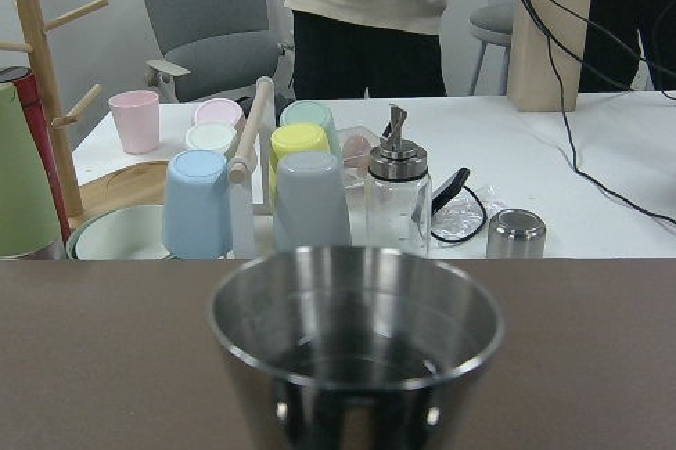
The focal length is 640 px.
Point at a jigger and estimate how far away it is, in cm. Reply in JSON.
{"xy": [358, 349], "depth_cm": 23.9}
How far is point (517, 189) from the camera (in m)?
0.84
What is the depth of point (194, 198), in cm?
55.1
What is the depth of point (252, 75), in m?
2.19
